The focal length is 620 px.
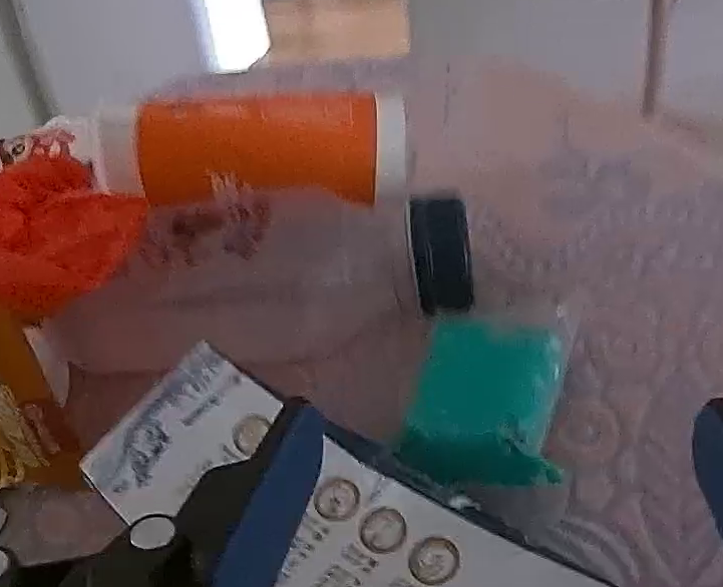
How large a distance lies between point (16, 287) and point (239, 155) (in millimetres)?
93

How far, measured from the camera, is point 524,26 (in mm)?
1562

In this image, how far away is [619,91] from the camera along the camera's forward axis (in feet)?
5.158

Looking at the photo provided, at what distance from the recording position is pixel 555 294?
0.215 m

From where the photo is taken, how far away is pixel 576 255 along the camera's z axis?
0.225 meters

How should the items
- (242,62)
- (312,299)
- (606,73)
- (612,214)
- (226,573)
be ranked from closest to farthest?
(226,573) → (312,299) → (612,214) → (606,73) → (242,62)

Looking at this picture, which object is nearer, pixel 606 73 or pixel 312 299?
pixel 312 299

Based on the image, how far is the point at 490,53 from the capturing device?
166.4 centimetres

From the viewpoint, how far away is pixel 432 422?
16.6cm

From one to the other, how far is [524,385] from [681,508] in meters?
0.058

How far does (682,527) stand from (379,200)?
0.490ft

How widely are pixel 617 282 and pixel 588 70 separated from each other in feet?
5.200

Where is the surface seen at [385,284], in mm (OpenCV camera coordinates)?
(8, -3, 203)

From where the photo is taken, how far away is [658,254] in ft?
0.704

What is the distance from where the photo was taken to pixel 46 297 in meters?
0.176

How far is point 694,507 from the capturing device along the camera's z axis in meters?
0.147

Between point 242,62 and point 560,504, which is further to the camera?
point 242,62

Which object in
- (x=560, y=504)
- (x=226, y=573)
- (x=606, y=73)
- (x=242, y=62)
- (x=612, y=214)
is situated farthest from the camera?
(x=242, y=62)

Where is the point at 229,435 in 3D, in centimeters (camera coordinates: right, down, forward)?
(-3.7, 3.8, 16.4)

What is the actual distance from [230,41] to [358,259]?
2.234 metres

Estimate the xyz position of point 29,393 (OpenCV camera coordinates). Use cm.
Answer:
(-10.9, 3.2, 17.8)

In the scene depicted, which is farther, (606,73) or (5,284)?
(606,73)

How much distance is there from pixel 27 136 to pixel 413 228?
295 mm
